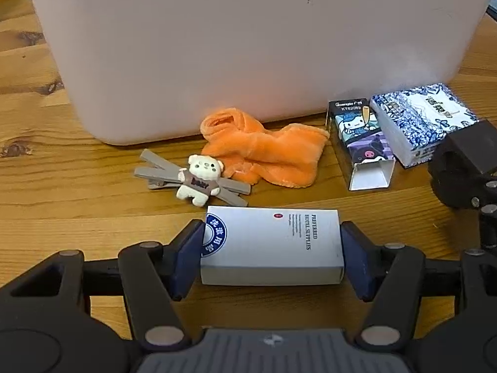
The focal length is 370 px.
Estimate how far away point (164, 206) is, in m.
0.180
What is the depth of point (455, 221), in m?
0.183
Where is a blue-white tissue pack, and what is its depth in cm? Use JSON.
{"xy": [416, 118], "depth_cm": 20.7}
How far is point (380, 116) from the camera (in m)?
0.218
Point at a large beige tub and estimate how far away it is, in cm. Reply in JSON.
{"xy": [178, 6], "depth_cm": 14.2}
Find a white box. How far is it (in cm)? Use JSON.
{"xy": [252, 246], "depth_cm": 14.1}
